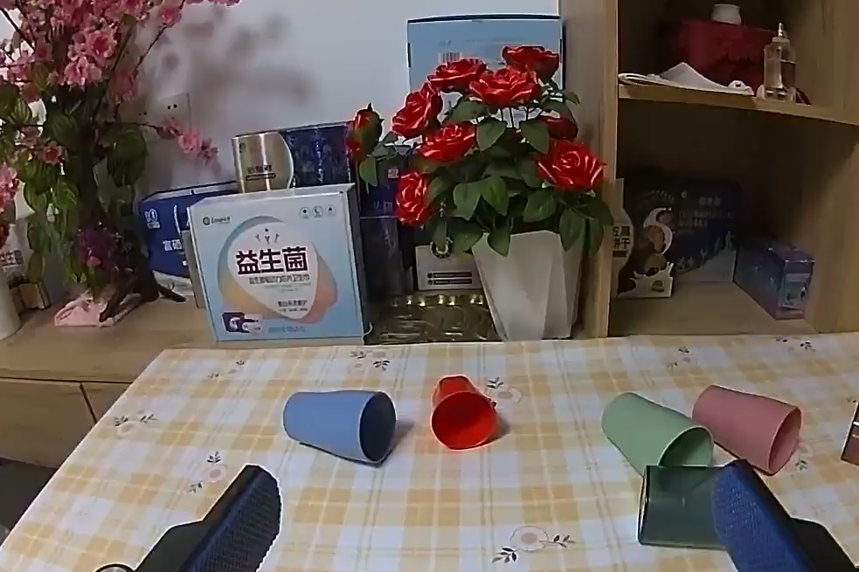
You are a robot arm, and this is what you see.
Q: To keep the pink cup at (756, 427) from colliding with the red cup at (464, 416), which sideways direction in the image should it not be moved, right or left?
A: left
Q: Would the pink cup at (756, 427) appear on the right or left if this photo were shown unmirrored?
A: right
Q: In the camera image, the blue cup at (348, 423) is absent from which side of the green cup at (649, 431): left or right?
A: right
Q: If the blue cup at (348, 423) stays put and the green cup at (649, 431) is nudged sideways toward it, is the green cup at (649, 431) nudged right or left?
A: left
